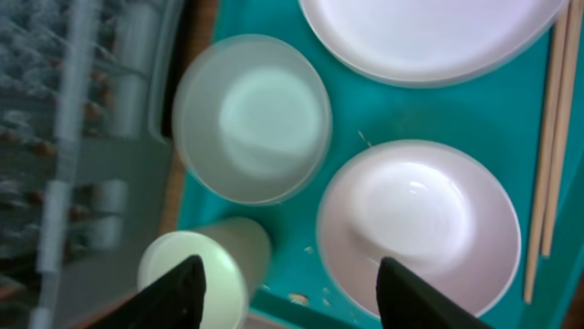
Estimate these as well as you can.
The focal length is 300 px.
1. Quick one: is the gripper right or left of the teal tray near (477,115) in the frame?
left
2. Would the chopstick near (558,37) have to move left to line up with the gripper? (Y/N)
Y
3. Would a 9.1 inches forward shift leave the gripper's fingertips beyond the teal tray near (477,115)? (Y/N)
Y
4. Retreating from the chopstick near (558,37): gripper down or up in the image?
down
